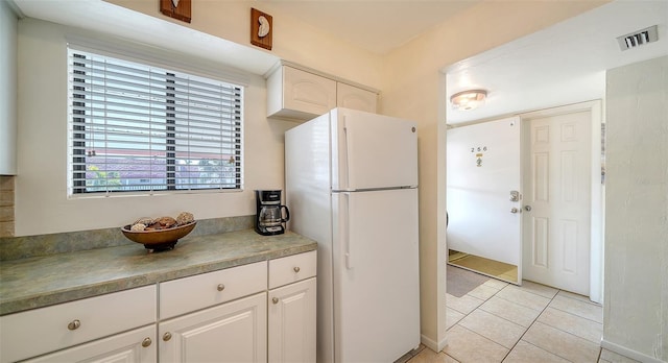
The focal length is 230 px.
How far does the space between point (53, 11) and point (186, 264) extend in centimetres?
146

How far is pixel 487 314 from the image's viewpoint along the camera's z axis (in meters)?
2.28

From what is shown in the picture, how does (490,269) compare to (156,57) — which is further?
(490,269)

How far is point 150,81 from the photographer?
154 cm

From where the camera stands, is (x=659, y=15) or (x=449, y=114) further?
(x=449, y=114)

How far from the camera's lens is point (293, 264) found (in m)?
1.38

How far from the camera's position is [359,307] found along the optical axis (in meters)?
1.43

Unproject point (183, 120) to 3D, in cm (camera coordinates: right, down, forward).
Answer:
(-108, -44, 166)

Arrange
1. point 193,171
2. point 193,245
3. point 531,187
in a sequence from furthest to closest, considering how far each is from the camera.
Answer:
point 531,187 → point 193,171 → point 193,245

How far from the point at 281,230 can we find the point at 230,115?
1.00m

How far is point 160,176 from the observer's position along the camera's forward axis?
1570 millimetres

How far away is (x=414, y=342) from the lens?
1743mm

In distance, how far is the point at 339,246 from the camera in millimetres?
1374

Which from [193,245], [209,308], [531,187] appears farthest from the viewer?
[531,187]

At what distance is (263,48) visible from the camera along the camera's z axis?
1535 millimetres

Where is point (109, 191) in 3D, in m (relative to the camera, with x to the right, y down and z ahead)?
(-1.38, 0.06, 1.42)

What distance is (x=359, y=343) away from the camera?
4.68 ft

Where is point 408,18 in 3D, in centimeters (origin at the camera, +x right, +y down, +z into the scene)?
(55, -119, 169)

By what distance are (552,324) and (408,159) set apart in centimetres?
210

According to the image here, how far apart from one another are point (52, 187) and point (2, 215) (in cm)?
21

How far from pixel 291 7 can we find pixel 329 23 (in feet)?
0.99

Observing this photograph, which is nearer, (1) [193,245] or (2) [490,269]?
(1) [193,245]

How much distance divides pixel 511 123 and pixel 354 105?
222 cm
